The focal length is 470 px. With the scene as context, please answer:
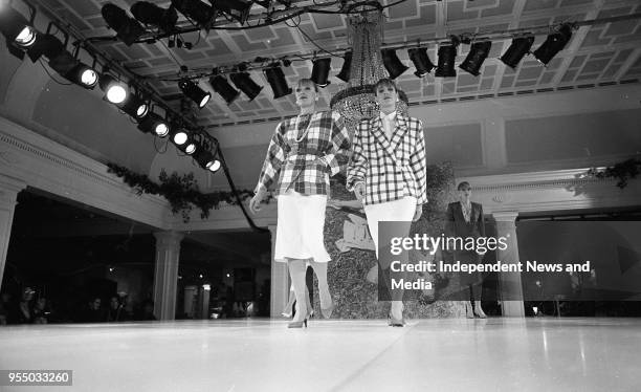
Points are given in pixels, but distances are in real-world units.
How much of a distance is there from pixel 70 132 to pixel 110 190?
1439 mm

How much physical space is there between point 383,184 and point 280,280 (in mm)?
8247

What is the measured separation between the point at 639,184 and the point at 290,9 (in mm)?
7836

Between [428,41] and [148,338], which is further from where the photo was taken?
[428,41]

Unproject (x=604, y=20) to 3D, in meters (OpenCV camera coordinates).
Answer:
(4.59, -2.83, 7.66)

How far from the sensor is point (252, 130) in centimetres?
1168

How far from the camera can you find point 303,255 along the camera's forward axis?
273cm

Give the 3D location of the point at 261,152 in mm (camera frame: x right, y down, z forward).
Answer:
(-1470, -1080, 11781)

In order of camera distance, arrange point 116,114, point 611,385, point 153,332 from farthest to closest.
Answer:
point 116,114, point 153,332, point 611,385

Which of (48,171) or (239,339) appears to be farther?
(48,171)

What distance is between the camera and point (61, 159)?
8453mm

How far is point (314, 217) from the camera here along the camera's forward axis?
277cm

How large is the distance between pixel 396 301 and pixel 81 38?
777cm

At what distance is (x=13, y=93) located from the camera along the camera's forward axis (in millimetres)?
7508

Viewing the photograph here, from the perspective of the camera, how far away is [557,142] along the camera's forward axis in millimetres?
10359

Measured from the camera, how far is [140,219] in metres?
10.7

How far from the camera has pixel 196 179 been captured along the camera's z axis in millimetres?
12047

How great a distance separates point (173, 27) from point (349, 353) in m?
5.83

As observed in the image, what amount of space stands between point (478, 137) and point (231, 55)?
5.67 m

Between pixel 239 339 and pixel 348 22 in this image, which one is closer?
pixel 239 339

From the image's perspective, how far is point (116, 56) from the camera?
882cm

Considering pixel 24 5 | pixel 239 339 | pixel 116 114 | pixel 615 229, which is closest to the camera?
pixel 239 339

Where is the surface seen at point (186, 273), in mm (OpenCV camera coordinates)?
(-5261, 3033, 18688)
